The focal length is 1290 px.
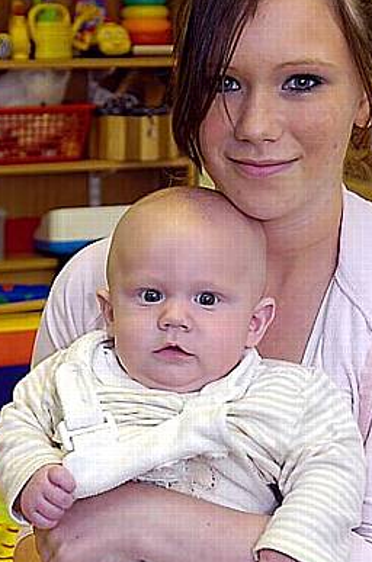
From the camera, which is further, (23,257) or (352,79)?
(23,257)

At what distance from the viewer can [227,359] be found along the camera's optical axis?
1.06m

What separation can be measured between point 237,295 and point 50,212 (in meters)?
2.86

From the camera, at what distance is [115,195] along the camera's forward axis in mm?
4224

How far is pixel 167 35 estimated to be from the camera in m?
4.01

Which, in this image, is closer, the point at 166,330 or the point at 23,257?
the point at 166,330

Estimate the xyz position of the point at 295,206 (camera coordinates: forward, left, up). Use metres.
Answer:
(1.15, -0.10, 0.07)

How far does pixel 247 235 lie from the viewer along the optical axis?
1090 mm

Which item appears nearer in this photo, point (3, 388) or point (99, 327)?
point (99, 327)

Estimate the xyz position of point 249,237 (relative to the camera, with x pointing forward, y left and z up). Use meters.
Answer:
(1.09, -0.05, 0.04)

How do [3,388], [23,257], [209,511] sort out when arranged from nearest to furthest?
[209,511] → [3,388] → [23,257]

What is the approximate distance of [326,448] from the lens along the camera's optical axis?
101 centimetres

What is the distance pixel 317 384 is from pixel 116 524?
0.20 meters

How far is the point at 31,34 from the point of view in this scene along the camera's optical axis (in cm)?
379

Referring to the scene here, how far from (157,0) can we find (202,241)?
306 cm

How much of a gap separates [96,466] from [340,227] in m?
0.36

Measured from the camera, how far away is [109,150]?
392 centimetres

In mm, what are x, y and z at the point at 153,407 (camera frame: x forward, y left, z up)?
(1045, 27, -103)

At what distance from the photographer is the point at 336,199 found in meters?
1.22

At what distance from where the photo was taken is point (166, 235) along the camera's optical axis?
41.3 inches

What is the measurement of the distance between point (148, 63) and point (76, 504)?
300 centimetres

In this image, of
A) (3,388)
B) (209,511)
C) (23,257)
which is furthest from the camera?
(23,257)

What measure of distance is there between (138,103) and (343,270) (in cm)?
289
